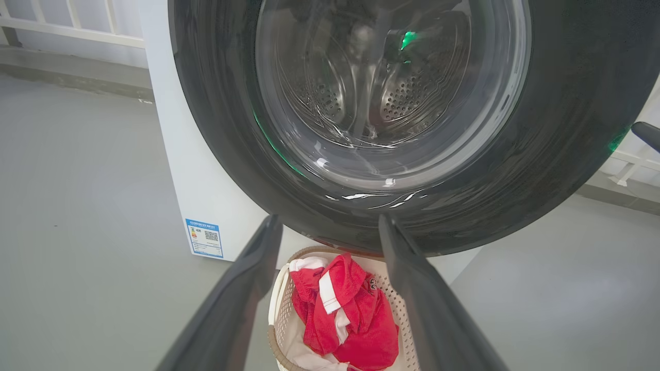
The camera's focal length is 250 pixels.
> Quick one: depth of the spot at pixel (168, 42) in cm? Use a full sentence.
The spot at pixel (168, 42) appears at a camera distance of 32.2 cm.
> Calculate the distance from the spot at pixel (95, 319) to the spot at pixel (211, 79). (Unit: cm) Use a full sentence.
Between the spot at pixel (95, 319) and the spot at pixel (211, 79), the distance is 51.7 cm.
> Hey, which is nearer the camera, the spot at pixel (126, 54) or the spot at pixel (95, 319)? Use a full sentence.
When the spot at pixel (126, 54) and the spot at pixel (95, 319) are compared by distance to the camera, the closer is the spot at pixel (95, 319).
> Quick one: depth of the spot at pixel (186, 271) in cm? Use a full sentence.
Seen from the camera, the spot at pixel (186, 271) lies at a depth of 57.1 cm.
